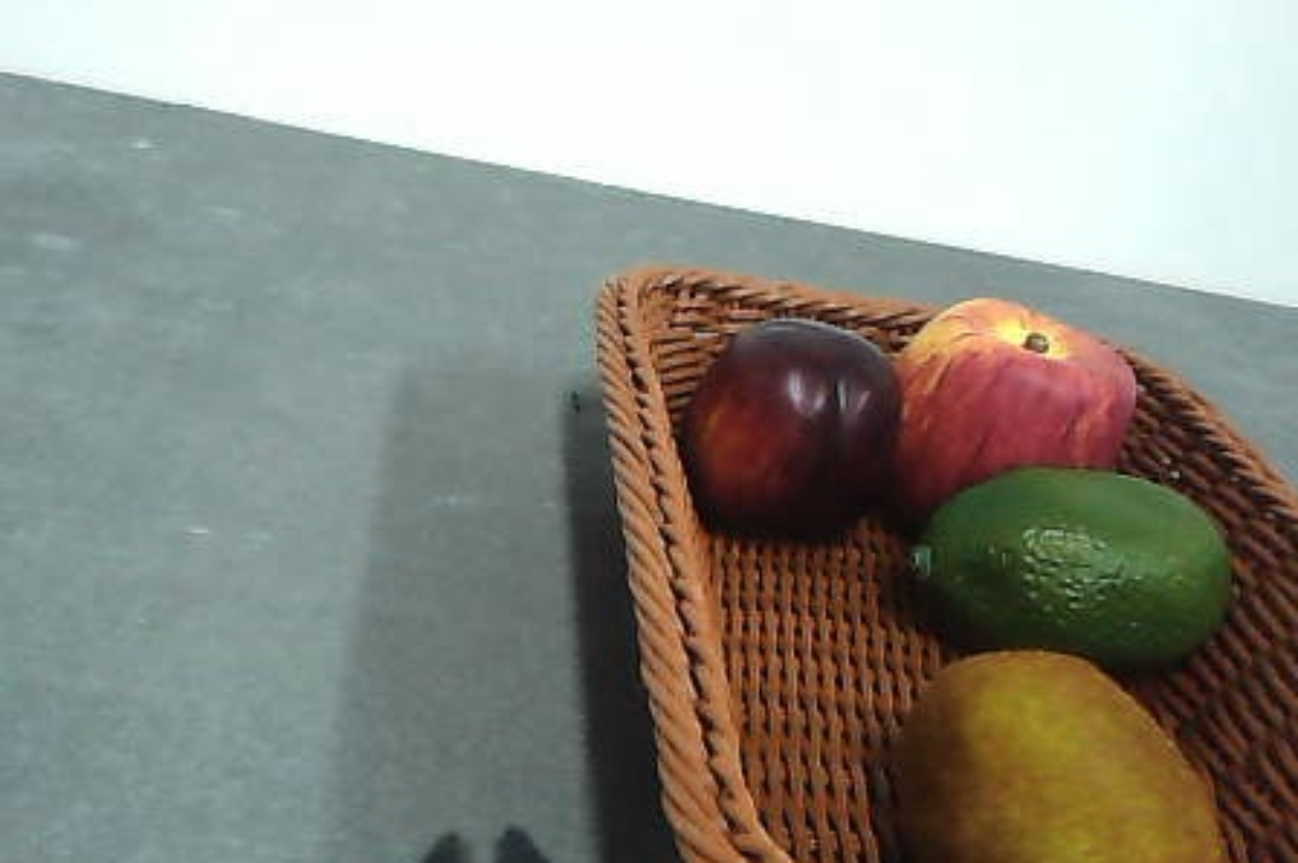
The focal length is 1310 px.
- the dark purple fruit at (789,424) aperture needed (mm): 61
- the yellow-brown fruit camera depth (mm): 258
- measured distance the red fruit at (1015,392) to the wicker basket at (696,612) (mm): 166
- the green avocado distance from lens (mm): 339
